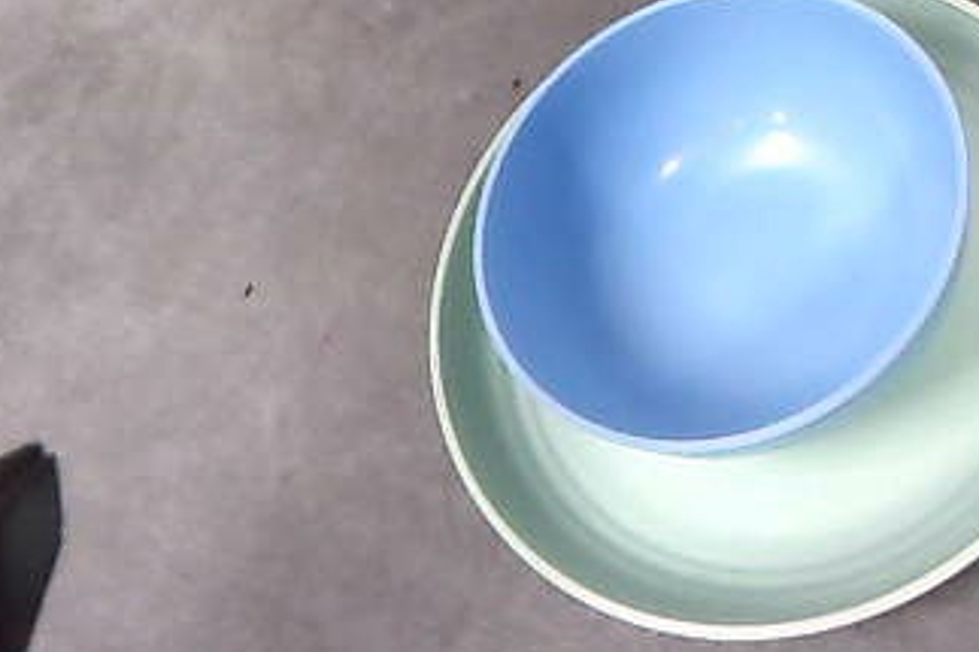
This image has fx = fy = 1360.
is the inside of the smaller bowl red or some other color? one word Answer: Blue
What's the range from the camera to the bowl at pixel (719, 204)? Answer: 419 mm.
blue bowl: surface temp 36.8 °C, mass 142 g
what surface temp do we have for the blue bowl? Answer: The blue bowl's surface temp is 36.8 °C.
quick check: the bowl at pixel (719, 204) left or right of the tool tip Answer: Right.
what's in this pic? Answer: A blue bowl sits inside a larger pale green bowl or dish on a mottled grey-brown surface, with a dark gripper finger at the left edge.
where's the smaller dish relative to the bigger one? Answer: The smaller blue dish is inside the bigger pale green one.
